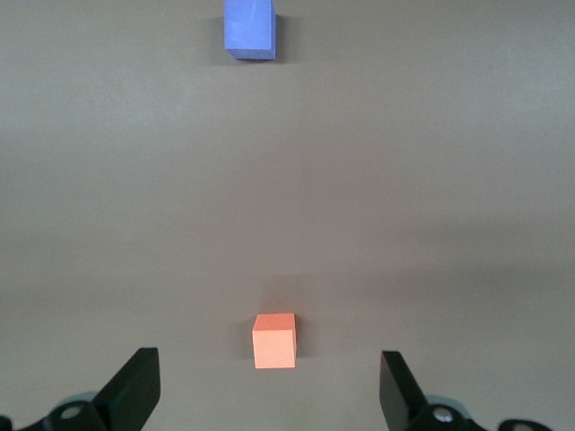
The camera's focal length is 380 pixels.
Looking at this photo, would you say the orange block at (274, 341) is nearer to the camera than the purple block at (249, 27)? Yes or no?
No
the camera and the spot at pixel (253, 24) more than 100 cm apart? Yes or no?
No
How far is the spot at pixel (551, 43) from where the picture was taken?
Approximately 51.8 cm
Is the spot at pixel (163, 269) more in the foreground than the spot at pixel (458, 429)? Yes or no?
No
